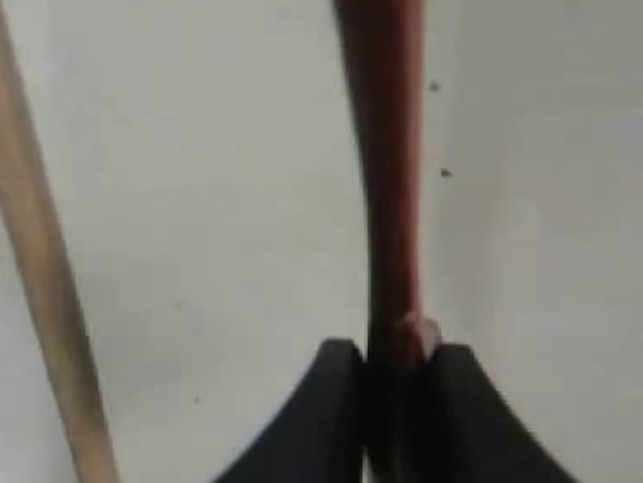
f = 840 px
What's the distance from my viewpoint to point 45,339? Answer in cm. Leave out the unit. 17.8
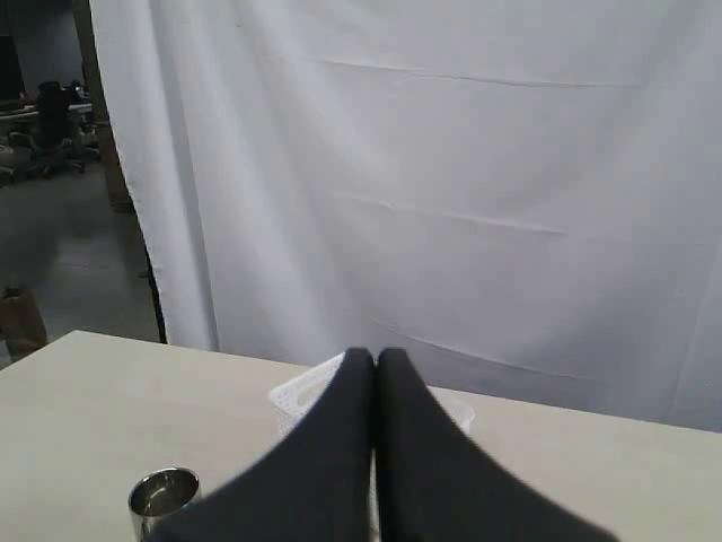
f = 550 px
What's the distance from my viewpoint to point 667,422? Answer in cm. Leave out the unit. 103.5
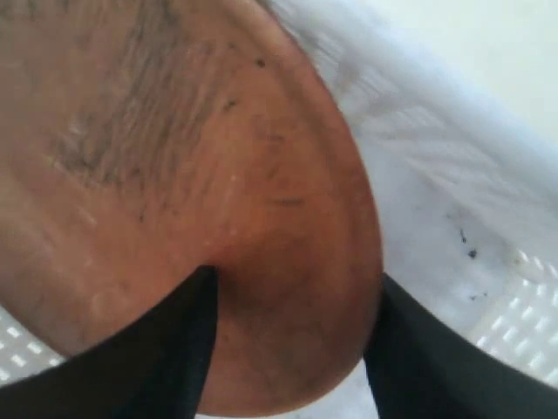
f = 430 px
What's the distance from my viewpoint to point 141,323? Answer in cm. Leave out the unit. 8.4
